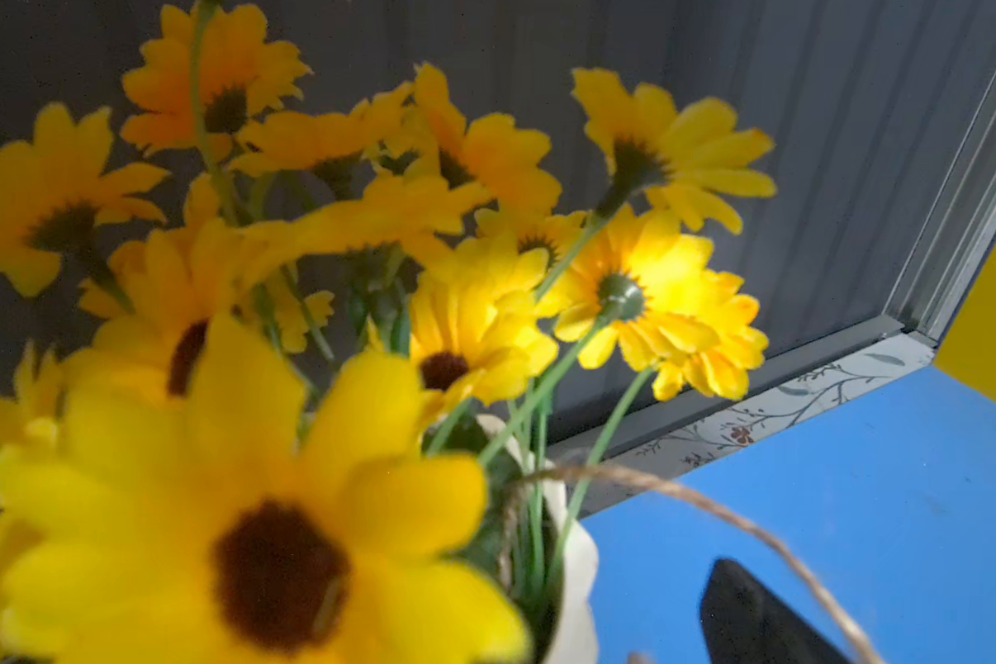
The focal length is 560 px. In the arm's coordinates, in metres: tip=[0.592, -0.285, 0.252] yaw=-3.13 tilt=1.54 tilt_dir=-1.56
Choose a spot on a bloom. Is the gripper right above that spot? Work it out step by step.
Bloom: at (172, 587)
Where the gripper would land: below the image
Offset right in the image ≈ -0.025 m
Offset up in the image ≈ -0.025 m (measured in the arm's xy plane; from this camera angle, the point appears above the landing spot)
Image right, in the arm's axes = (cos(yaw), sin(yaw)) = (cos(-3.13), sin(-3.13)) = (-1.000, -0.012)
Image up, in the arm's axes = (-sin(yaw), cos(yaw)) = (0.012, -1.000)
Move = offset right × image right + offset up × image up = -0.025 × (-1.000, -0.012) + (-0.025) × (0.012, -1.000) = (0.025, 0.025) m
Goal = tip + move = (0.592, -0.285) + (0.025, 0.025) = (0.617, -0.260) m
Distance to move = √(0.025² + 0.025²) = 0.035 m
Lined up (within 0.02 m)? 0.035 ≥ 0.02, so no
